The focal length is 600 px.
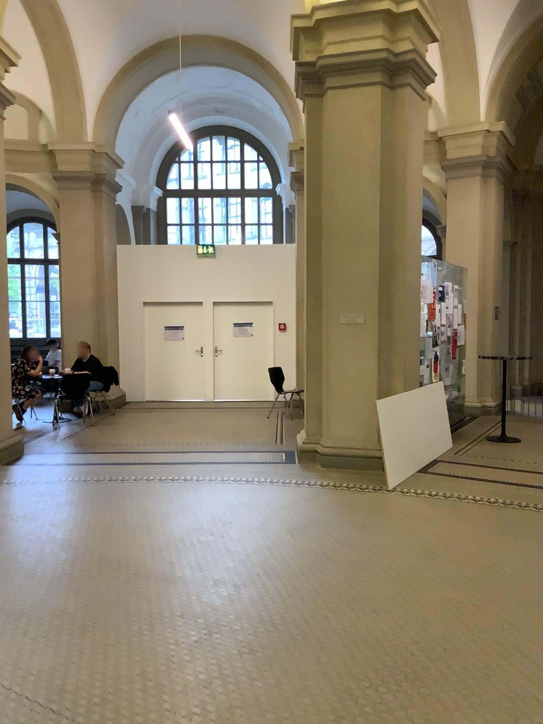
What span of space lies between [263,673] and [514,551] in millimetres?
2170

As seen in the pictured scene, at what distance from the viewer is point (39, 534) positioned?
436cm

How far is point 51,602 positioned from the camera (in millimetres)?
3305

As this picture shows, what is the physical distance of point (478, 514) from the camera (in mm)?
4758

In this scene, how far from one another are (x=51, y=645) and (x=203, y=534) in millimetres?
1586

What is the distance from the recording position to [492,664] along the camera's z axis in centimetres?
270

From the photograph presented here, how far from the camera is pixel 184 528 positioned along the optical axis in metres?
4.47

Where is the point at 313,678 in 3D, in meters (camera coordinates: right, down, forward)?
(0.18, 1.38, 2.60)

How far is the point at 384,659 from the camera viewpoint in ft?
9.02

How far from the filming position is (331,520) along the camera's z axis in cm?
464

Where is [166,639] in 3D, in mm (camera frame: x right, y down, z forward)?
(-514, 1358, 2928)

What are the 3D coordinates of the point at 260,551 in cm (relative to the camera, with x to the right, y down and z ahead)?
(-8, 128, 403)

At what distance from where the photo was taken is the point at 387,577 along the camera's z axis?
3.63 metres

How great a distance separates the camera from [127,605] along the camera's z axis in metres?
3.27
